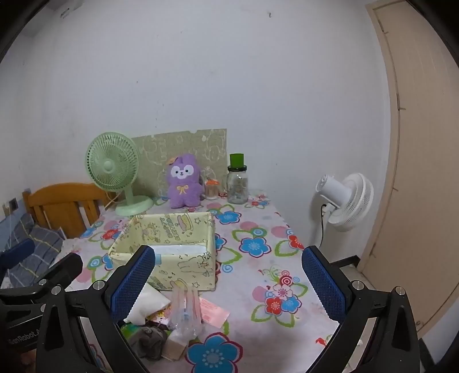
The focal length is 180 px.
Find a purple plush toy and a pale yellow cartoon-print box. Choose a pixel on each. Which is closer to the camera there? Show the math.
Purple plush toy: at (185, 189), depth ≈ 64.4 cm
Pale yellow cartoon-print box: at (188, 228), depth ≈ 40.7 cm
Depths: 40.7 < 64.4
Answer: pale yellow cartoon-print box
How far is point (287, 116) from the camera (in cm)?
70.4
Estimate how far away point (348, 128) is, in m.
0.736
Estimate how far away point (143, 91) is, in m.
0.601
